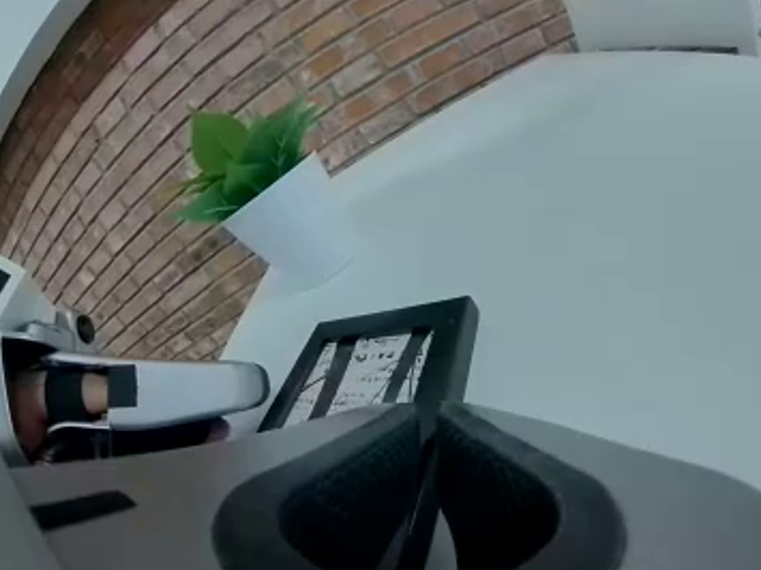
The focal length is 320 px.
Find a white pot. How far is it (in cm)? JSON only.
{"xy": [292, 223], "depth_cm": 26.0}
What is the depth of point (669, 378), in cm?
9.3
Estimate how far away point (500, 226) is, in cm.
22.1
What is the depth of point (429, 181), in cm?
36.3
